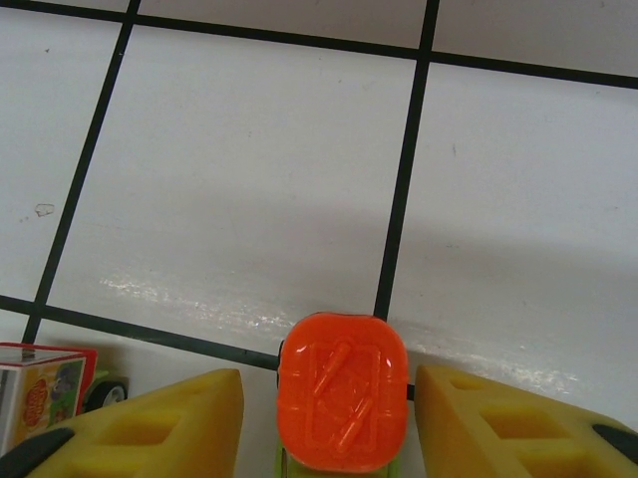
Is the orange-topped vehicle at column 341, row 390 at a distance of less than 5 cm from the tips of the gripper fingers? Yes.
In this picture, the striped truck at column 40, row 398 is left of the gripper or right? left
